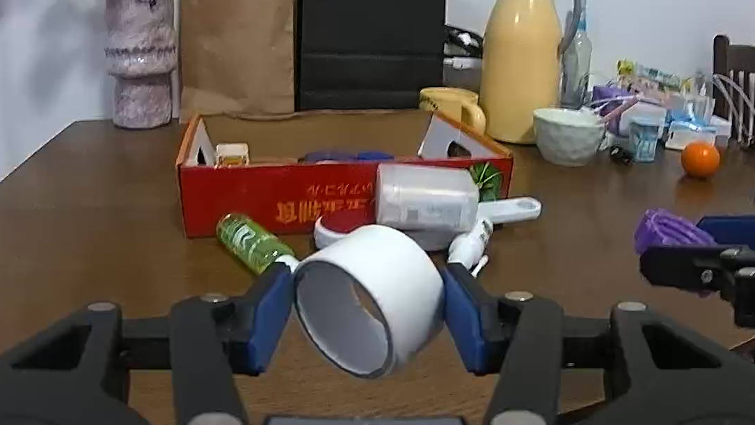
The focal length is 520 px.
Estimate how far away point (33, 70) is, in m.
0.86
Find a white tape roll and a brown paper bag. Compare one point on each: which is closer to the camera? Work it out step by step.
White tape roll: pixel (380, 262), depth ≈ 13.8 cm
Brown paper bag: pixel (238, 20), depth ≈ 87.6 cm
Compare the depths: 13.8 < 87.6
Closer: white tape roll
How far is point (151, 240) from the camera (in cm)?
45.3
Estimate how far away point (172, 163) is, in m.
0.68
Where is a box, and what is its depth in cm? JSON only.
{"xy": [284, 193], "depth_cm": 46.8}
